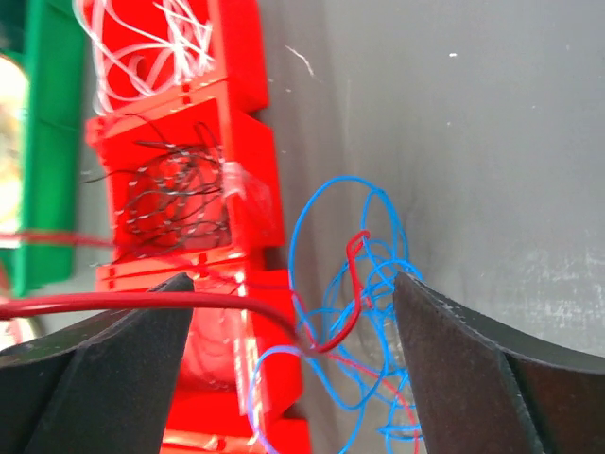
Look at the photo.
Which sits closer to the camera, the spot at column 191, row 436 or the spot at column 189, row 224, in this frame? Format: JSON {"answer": "spot at column 191, row 436"}
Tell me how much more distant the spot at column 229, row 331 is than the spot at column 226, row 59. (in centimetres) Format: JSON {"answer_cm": 8.0}
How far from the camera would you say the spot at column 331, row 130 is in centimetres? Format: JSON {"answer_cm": 29.7}
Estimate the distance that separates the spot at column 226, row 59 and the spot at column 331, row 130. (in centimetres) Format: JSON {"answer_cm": 9.6}
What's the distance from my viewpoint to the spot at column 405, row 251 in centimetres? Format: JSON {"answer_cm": 26.9}
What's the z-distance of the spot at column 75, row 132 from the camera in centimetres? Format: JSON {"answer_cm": 41.7}
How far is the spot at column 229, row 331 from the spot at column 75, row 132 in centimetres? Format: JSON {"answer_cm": 29.3}
